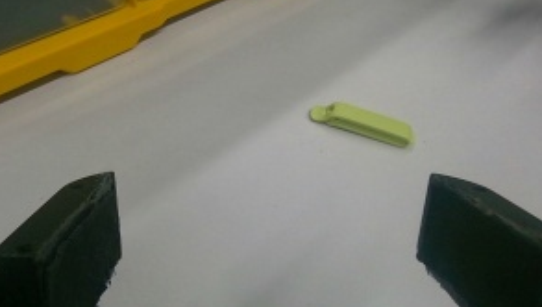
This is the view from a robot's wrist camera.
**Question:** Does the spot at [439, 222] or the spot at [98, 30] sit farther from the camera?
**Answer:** spot at [98, 30]

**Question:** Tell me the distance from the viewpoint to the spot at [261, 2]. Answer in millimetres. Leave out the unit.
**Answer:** 355

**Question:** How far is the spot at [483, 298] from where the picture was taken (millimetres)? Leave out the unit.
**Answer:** 81

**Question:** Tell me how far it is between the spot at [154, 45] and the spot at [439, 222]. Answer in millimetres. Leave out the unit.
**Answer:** 263

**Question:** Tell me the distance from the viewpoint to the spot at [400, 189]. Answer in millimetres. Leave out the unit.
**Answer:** 250

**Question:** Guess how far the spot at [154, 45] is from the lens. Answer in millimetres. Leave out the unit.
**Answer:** 301

